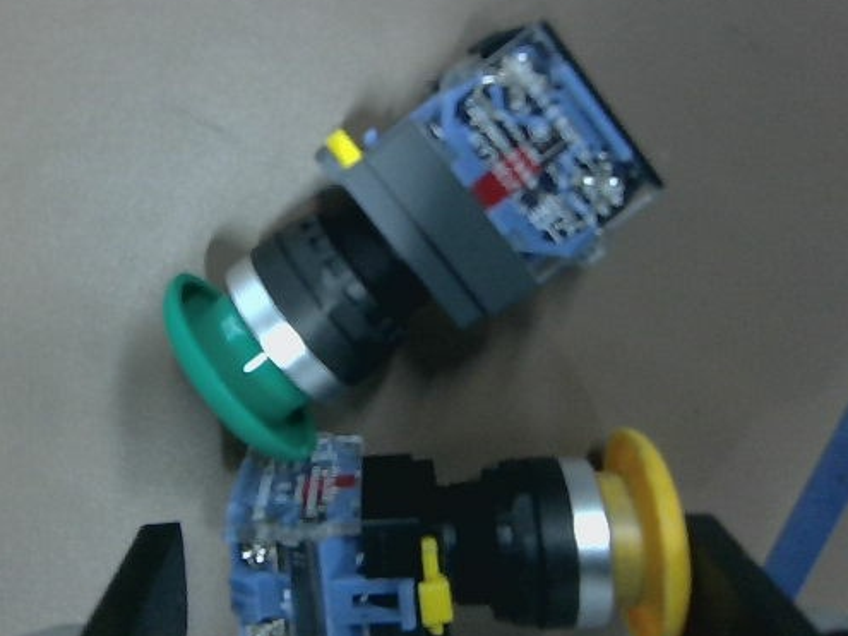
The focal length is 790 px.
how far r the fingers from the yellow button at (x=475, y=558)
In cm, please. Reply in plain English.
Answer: The yellow button at (x=475, y=558) lies roughly 3.0 cm from the fingertips.
